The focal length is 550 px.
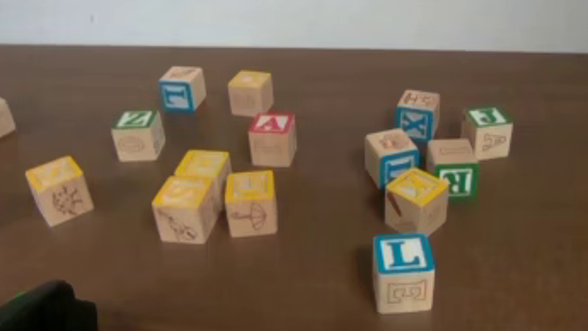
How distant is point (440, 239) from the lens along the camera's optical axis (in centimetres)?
35.4

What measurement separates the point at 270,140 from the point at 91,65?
0.980 ft

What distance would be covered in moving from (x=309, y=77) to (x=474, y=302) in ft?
1.04

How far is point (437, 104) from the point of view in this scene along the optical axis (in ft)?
1.46

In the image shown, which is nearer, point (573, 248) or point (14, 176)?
point (573, 248)

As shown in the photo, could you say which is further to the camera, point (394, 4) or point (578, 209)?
point (394, 4)

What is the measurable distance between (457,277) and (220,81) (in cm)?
33.6

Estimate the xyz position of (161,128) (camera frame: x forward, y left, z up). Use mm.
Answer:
(466, 107, 31)

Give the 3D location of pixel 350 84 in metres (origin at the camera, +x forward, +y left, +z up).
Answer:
(0.550, -0.057, 0.082)

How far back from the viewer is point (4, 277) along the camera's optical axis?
36.1 cm

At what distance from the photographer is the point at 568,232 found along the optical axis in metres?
0.35

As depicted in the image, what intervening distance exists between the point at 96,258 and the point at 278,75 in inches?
10.95

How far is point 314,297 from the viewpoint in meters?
0.33

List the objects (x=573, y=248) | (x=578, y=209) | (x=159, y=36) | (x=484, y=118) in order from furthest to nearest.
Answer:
1. (x=159, y=36)
2. (x=484, y=118)
3. (x=578, y=209)
4. (x=573, y=248)

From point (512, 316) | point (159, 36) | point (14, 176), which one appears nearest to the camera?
point (512, 316)

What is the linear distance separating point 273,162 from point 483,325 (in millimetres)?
204

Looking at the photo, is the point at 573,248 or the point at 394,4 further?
the point at 394,4

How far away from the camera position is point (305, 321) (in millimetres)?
312

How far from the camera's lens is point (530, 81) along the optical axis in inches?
20.78

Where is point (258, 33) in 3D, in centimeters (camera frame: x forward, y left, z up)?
(63.5, 4.0, 15.3)

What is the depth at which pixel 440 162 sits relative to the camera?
1.215 feet

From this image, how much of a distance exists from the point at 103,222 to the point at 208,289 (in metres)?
0.11

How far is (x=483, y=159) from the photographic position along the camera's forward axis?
42.5cm
